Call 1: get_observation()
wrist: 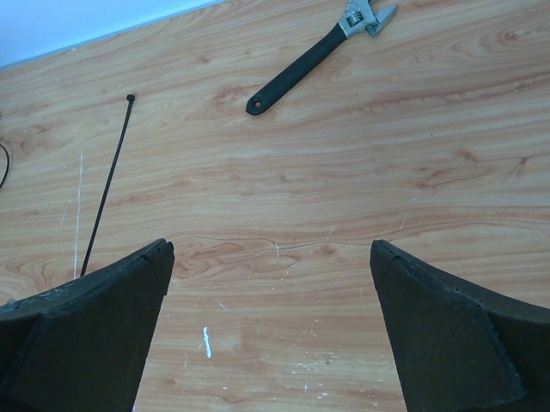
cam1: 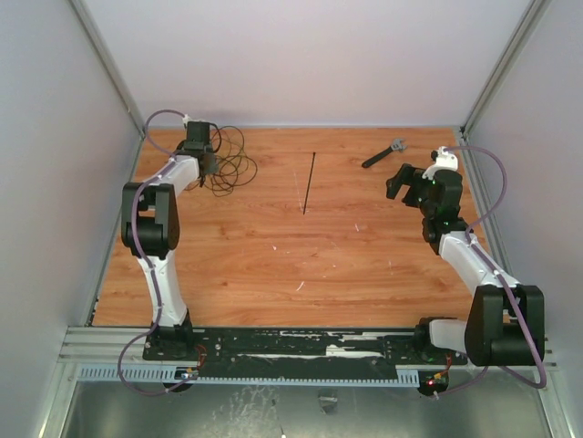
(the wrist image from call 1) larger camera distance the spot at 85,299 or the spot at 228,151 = spot at 228,151
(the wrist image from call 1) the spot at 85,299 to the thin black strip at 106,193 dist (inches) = 13.5
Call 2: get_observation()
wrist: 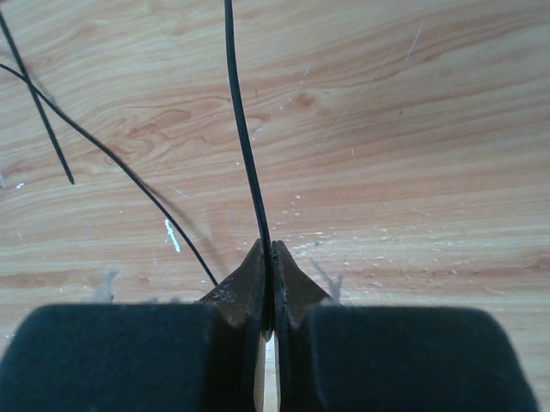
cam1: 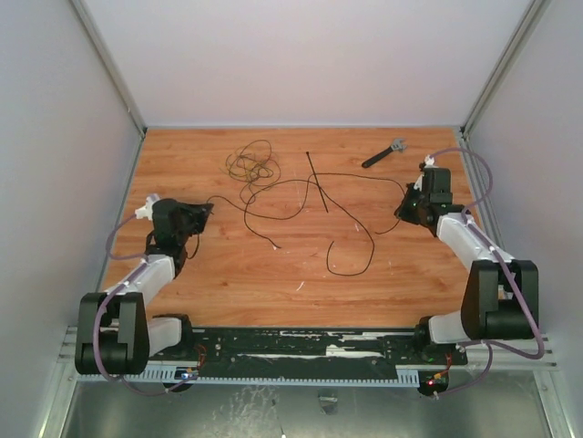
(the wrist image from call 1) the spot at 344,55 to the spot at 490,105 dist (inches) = 5.8
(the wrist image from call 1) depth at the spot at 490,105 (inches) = 11.3
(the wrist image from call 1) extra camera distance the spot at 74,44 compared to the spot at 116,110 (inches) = 3.1
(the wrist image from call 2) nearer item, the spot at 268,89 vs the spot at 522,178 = spot at 522,178
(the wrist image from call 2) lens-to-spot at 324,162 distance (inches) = 8.1
